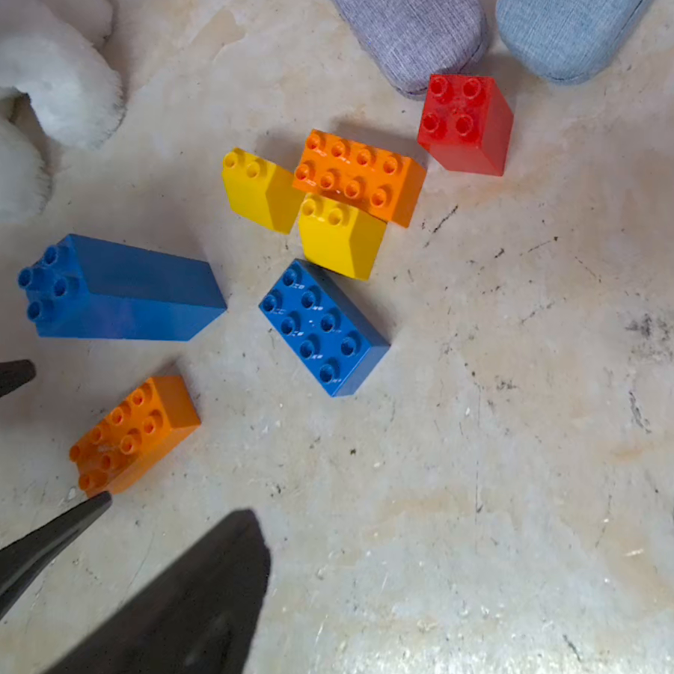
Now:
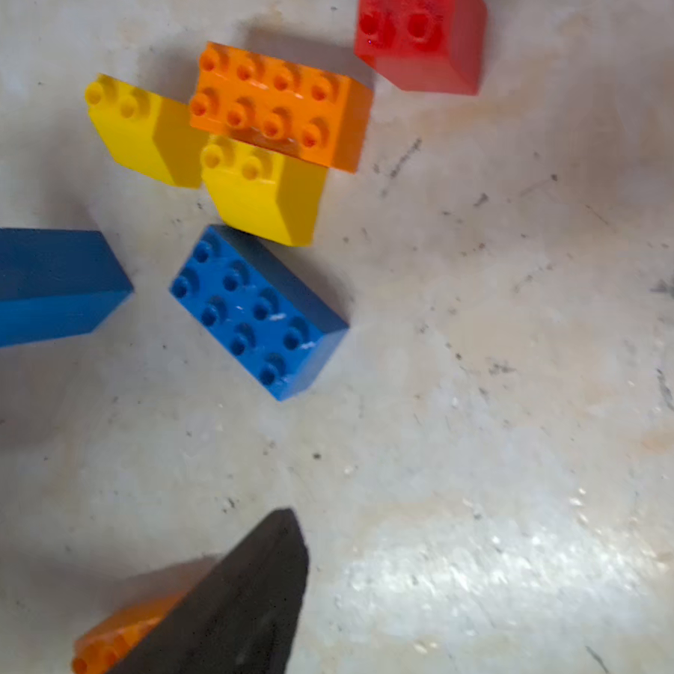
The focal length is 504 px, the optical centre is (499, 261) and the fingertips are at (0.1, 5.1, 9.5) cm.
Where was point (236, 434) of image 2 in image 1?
[289, 429]
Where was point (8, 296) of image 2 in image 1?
[150, 297]
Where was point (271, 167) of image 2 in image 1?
[348, 217]
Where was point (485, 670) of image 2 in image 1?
[475, 651]
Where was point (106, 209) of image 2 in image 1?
[215, 246]
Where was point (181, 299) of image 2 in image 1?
[267, 313]
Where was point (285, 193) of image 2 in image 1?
[356, 237]
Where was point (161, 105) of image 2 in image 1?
[275, 170]
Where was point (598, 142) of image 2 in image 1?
[590, 214]
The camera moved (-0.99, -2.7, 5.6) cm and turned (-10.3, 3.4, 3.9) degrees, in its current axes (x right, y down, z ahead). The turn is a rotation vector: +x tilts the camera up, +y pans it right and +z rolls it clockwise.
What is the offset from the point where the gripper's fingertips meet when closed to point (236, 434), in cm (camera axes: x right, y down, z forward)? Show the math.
Same point in image 1: (289, 429)
Lens distortion: small
With the camera's turn undone = (289, 429) rotated by (10.3, -3.4, -3.9) degrees = (272, 350)
Parallax in y = 350 - 434 = -84 px
Pixels from centre = 350 - 261 = 89 px
Depth = (focal length × move down - pixels from centre × move ahead) / parallax = (504 × (-2.7) - 89 × 5.6) / (-84) = (-1360.8 - 498.4) / (-84) = -1859.2 / (-84) = 22.1 cm
Right of the camera ≈ -11.6 cm
Down from the camera ≈ 7.1 cm
From the fingertips = (right, down, depth) - fingertips = (-11.6, 7.1, 22.1) - (0.1, 5.1, 9.5) = (-11.7, 2.0, 12.6) cm
Between the fingers? no
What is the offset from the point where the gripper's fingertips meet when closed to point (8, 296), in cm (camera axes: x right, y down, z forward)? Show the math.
Same point in image 1: (150, 297)
Lens distortion: small
With the camera's turn undone = (150, 297) rotated by (10.3, -3.4, -3.9) degrees = (104, 232)
Parallax in x = 104 - 8 = 96 px
Pixels from centre = 104 - 499 = -395 px
Depth = (focal length × move right - pixels from centre × move ahead) / parallax = (504 × (-0.99) - (-395) × 5.6) / 96 = (-498.96 - (-2212)) / 96 = 1713.04 / 96 = 17.8 cm
Right of the camera ≈ -17.5 cm
Down from the camera ≈ 1.2 cm
From the fingertips = (right, down, depth) - fingertips = (-17.5, 1.2, 17.8) - (0.1, 5.1, 9.5) = (-17.6, -3.9, 8.3) cm
Between the fingers? no
